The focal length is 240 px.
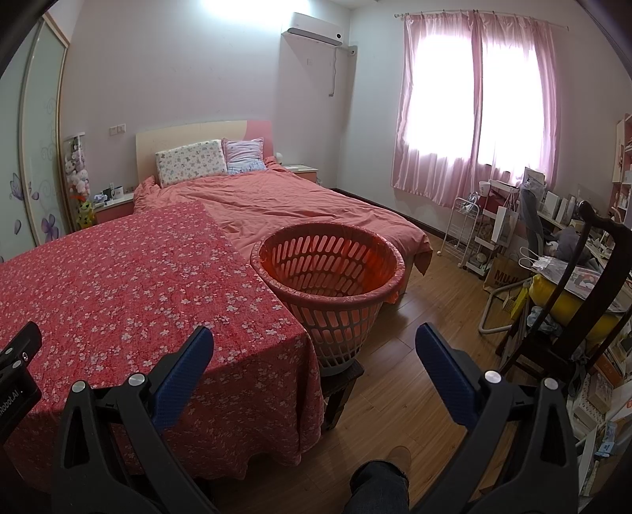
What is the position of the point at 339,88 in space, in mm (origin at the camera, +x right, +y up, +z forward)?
(313, 2280, 2692)

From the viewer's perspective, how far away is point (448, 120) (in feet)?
6.05

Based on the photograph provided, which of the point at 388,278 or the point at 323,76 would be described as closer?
the point at 388,278

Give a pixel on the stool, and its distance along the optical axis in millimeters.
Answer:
(342, 376), 487 millimeters

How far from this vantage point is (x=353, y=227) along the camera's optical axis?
1.688 ft

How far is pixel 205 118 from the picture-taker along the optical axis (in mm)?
1956

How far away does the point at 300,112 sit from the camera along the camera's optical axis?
256.2 cm

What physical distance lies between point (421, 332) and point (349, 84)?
11.588ft

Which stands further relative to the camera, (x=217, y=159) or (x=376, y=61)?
(x=376, y=61)

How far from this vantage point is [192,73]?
1626mm

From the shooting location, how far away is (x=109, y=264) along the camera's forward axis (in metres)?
0.31

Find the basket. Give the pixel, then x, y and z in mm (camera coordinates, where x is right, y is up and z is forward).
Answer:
(332, 285), at (39, -65, 588)

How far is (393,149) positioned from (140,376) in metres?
2.93

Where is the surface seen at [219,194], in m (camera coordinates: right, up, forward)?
(-0.672, 0.442, 1.568)

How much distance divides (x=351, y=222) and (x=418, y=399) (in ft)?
2.89

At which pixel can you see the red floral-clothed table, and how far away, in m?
(119,277), 0.289 m

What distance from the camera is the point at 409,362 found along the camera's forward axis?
1025 mm

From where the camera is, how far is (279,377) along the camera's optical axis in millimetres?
253

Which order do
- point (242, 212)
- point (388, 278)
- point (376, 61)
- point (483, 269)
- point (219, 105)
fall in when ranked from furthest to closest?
1. point (376, 61)
2. point (219, 105)
3. point (483, 269)
4. point (242, 212)
5. point (388, 278)

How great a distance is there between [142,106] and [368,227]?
89.71 inches
